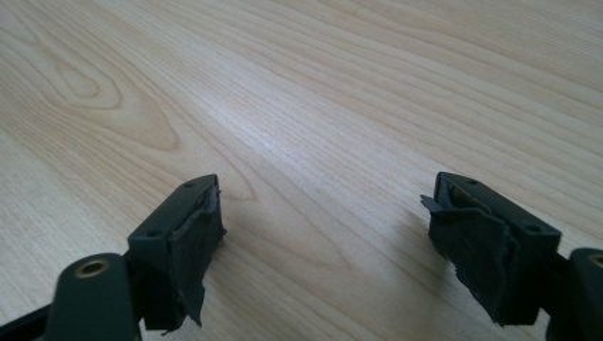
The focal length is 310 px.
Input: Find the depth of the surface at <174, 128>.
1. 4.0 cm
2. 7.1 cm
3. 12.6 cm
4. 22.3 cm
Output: 3
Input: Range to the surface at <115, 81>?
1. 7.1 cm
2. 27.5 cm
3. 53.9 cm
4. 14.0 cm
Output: 4
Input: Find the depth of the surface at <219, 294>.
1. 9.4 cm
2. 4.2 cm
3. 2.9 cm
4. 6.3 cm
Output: 1
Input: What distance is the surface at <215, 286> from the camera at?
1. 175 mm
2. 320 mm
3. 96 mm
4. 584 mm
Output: 3
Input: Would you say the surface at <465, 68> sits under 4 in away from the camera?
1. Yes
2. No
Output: 2
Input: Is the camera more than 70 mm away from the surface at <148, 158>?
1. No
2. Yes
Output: 2
